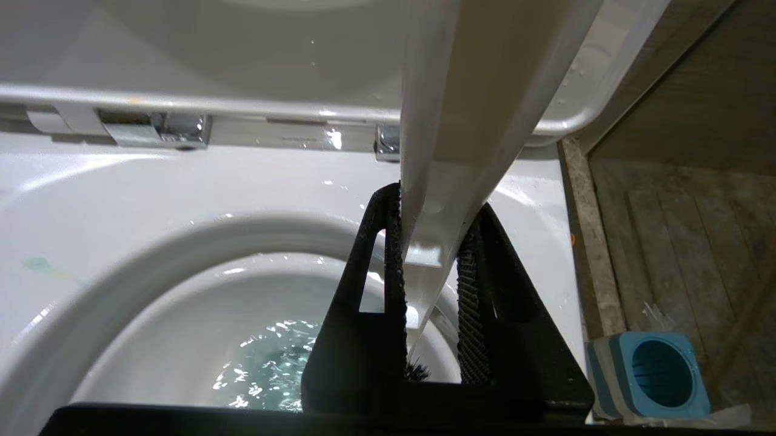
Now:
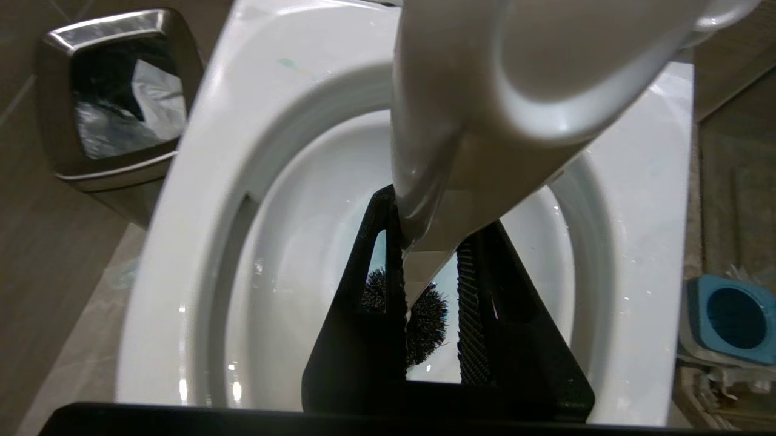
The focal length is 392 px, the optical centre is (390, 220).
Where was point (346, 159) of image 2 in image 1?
[175, 339]
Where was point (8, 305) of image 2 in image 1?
out of view
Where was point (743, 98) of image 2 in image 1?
[619, 130]
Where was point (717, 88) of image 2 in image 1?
[595, 123]
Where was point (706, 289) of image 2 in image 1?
[628, 348]
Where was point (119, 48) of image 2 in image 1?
out of view
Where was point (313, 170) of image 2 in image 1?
[128, 368]
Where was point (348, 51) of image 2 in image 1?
[127, 229]
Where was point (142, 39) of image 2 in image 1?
out of view
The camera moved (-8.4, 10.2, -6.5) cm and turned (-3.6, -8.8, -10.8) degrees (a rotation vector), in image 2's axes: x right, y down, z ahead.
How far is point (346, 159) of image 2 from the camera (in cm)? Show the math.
Same point in image 1: (175, 339)
Lens distortion: small
Corrected for the turn = (175, 339) rotated by (3.6, 8.8, 10.8) degrees = (235, 272)
Parallax in y = 272 - 159 = 113 px
Pixels from centre = 272 - 220 = 52 px
Depth = (focal length * move down - pixels from centre * move ahead) / parallax = (392 * 10.2 - 52 * (-6.5)) / 113 = (3998.4 - (-338)) / 113 = 4336.4 / 113 = 38.4 cm
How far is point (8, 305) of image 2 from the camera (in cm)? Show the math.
Same point in image 1: out of view, so can't triangulate
Depth by eye: about 50.8 cm
